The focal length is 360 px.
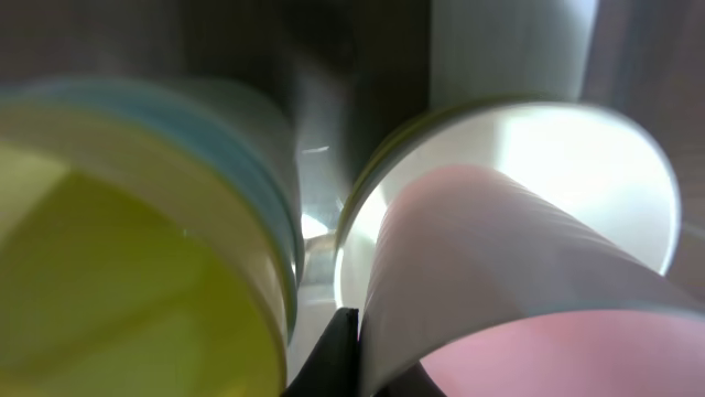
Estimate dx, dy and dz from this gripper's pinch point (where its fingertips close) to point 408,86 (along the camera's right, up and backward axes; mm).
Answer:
(25, 84, -66)

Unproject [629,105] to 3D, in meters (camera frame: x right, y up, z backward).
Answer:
(0.135, 0.046, -0.174)

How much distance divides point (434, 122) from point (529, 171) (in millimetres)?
53

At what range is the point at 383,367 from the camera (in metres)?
0.061

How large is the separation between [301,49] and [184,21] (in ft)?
0.156

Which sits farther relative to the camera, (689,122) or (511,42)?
(689,122)

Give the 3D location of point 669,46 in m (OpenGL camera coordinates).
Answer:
(0.145, 0.070, -0.164)

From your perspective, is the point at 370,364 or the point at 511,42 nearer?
the point at 370,364

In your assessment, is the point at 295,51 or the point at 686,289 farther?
the point at 686,289

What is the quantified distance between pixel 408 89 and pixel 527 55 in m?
0.055

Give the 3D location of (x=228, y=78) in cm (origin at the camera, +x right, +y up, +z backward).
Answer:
(-5.5, 5.2, -15.4)

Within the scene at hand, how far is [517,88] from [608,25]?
46 mm

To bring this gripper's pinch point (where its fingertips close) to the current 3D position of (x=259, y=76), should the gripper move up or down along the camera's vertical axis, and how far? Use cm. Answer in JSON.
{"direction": "up", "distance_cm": 8.7}

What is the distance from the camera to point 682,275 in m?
0.228

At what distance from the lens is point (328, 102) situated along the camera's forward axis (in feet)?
0.531

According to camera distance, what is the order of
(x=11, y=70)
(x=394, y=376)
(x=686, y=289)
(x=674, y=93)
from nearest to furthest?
(x=394, y=376)
(x=11, y=70)
(x=674, y=93)
(x=686, y=289)

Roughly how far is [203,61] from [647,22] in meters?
0.196

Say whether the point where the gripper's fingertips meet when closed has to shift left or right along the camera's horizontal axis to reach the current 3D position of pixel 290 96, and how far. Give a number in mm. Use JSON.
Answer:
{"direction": "left", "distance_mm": 28}

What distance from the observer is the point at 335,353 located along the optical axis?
0.068 m

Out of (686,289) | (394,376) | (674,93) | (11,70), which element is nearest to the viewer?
(394,376)

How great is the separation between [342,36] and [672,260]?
0.241 meters

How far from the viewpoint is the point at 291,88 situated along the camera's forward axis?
158 mm

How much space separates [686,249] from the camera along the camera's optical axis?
0.219 m

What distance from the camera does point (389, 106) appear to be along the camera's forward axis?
0.164 m

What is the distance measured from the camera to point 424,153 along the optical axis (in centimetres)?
16.3

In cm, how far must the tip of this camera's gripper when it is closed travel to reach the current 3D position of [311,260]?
10.6

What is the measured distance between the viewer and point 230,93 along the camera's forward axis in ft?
0.493
